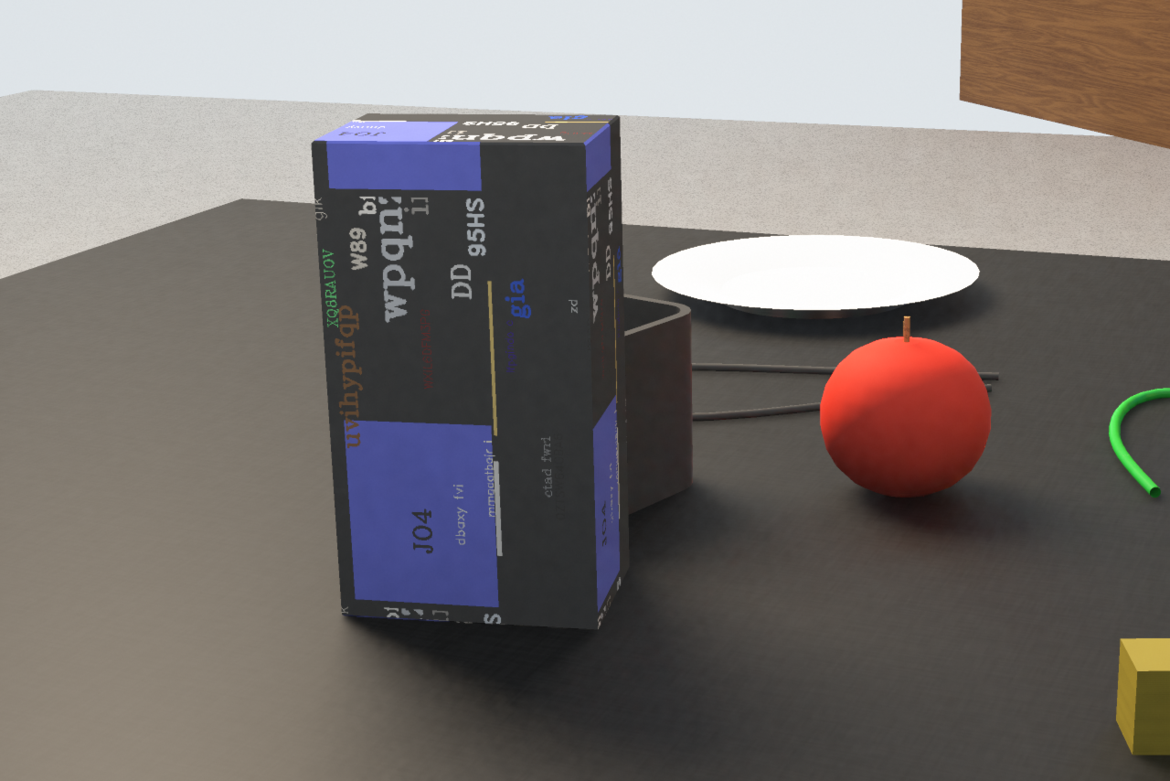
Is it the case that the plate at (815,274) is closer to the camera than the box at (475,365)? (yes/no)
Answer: No
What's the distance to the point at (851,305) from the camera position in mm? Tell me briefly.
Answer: 1069 mm.
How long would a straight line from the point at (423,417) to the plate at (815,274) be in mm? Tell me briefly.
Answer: ~532 mm
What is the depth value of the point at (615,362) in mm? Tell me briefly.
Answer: About 707 mm from the camera.
